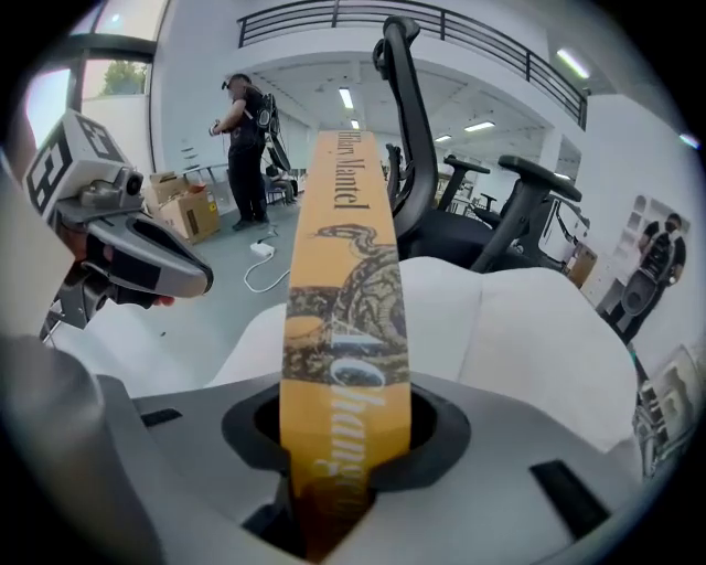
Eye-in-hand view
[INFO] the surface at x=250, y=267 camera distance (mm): 1065
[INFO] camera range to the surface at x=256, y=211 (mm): 1807
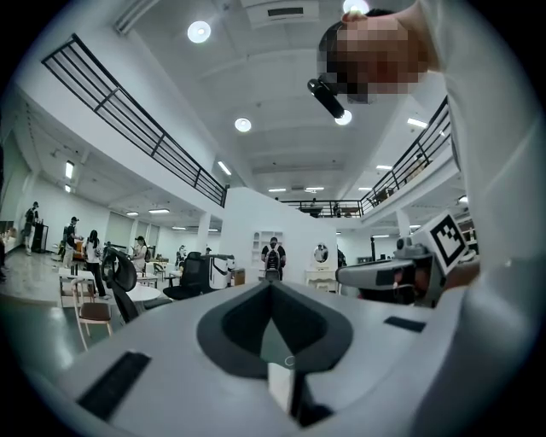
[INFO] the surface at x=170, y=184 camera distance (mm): 2458
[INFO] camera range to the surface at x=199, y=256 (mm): 2224
